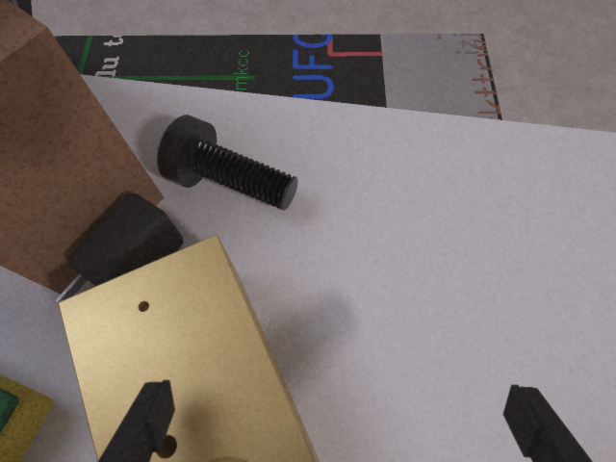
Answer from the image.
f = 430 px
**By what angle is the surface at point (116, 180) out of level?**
90 deg

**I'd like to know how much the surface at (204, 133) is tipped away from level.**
90 deg

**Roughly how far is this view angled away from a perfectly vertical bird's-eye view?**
23 deg

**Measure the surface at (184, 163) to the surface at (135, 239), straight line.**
5 centimeters

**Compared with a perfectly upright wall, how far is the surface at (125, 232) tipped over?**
90 deg

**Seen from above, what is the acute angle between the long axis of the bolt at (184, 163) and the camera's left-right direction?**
25 deg

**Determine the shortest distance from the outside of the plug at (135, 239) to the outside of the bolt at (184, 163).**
2 centimeters

